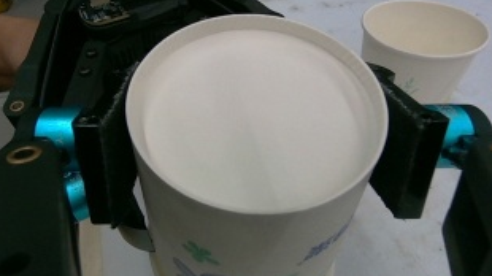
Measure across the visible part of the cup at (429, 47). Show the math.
Real span ≈ 7.0 cm
Edge pixels: (370, 8), (463, 70)
Apparent span = √((463 - 370)² + (70 - 8)²) = 112 px
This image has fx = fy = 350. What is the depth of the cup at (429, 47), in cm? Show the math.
Distance = focal length · real span / apparent span = 350 · 7.0 / 112 = 21.9 cm
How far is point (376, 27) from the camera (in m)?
0.238
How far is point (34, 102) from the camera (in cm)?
12.0
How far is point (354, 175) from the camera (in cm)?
6.7
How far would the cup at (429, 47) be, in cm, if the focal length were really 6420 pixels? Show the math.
Distance = focal length · real span / apparent span = 6420 · 7.0 / 112 = 401.2 cm
